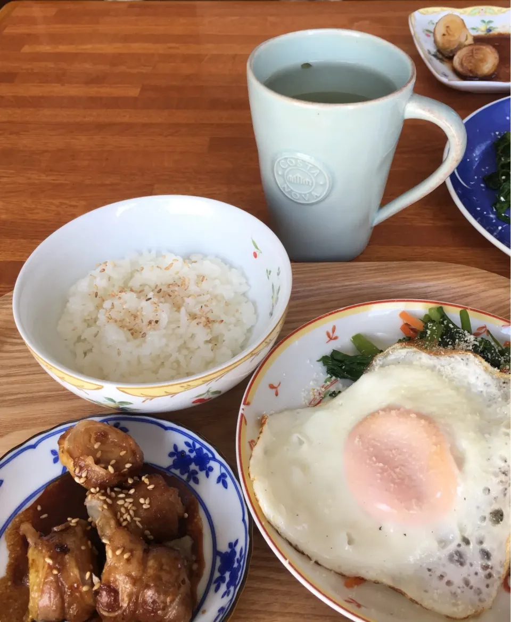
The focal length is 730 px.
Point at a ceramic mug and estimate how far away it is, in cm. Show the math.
Position in the image: (336, 144)
Edges: (329, 260), (346, 30)
Size in the image = √((346 - 329)² + (260 - 30)²) = 231 px
Actual size ≈ 11.4 cm
Depth = focal length · actual size / size in the image = 730 · 11.4 / 231 = 36.0 cm
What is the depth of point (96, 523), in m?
0.312
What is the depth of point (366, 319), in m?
0.376
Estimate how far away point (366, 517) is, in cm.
32.8
